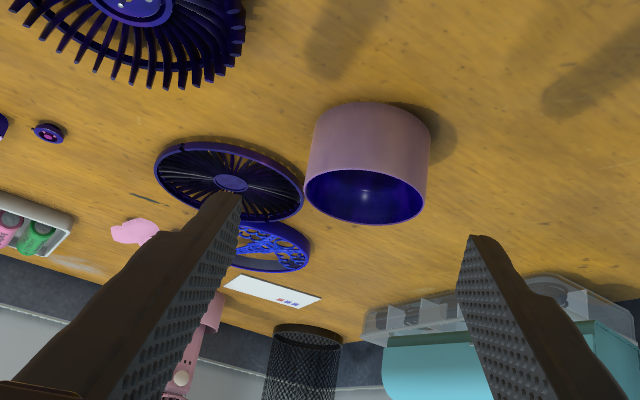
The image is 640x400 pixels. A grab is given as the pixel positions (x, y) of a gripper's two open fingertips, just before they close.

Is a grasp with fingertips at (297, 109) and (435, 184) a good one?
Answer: Yes

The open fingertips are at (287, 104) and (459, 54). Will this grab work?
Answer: No

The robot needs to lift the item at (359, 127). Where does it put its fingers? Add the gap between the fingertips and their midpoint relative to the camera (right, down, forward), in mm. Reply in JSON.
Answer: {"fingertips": [[290, 139], [452, 160]], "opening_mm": 78, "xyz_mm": [24, -24, 269]}

